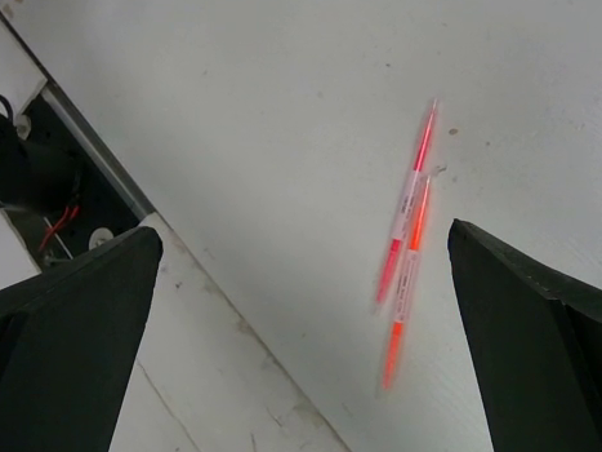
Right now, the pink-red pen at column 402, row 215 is 211 millimeters from the gripper tips.
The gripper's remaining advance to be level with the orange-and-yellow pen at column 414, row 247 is 99 millimeters.
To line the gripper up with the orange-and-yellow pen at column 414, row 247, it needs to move 69 millimeters right.
